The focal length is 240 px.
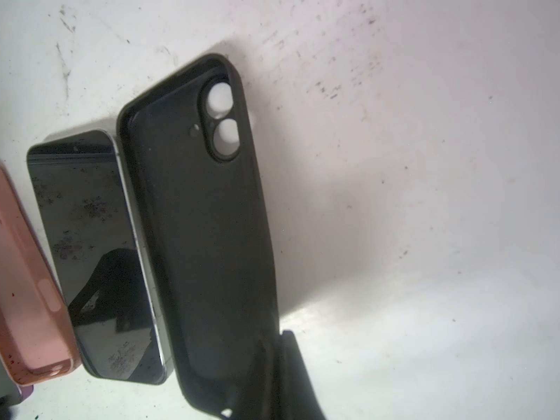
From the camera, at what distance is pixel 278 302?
0.128 metres

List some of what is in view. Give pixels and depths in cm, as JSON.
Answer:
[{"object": "bare black phone", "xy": [97, 261], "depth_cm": 14.8}, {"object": "empty black phone case", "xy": [195, 236], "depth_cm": 12.8}]

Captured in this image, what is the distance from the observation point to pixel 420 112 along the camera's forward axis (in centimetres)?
10.0

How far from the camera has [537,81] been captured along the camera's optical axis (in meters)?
0.090

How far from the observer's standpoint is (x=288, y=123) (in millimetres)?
111

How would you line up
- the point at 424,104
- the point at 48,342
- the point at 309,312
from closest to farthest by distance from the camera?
the point at 424,104
the point at 309,312
the point at 48,342

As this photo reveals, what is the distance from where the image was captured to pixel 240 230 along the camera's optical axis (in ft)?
0.394

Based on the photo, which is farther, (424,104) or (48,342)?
(48,342)

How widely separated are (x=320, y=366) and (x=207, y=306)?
0.226 ft

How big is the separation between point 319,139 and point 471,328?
106 mm

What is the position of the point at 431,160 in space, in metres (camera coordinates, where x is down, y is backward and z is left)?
(-0.020, -0.102, -0.064)

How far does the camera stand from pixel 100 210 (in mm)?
140

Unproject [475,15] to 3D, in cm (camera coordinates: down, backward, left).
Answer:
(-6.9, -9.1, -7.4)

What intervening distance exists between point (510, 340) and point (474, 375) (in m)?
0.022

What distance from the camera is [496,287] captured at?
0.104 metres

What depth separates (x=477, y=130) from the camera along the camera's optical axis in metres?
0.096

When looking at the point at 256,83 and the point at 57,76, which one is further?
the point at 57,76

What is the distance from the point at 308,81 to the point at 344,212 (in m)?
0.059
